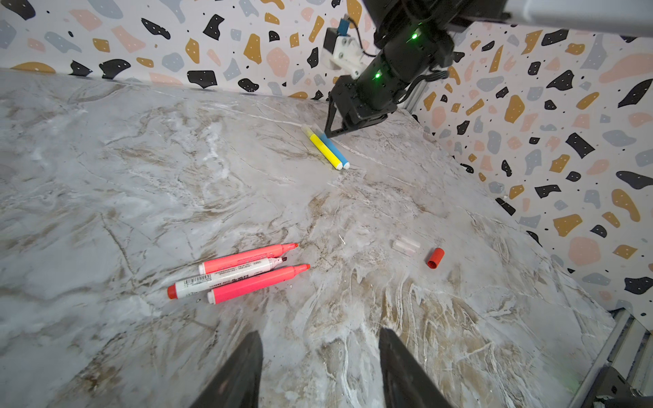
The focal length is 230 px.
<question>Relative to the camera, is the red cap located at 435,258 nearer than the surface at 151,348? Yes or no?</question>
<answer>No.</answer>
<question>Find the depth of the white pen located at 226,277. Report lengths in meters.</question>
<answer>0.257 meters.</answer>
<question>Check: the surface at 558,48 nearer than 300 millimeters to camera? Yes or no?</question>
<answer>No.</answer>
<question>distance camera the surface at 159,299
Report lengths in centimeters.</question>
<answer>23.8 centimeters.</answer>
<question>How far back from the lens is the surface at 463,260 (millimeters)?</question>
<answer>421 millimeters.</answer>
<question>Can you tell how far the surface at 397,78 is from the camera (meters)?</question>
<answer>0.300 meters.</answer>
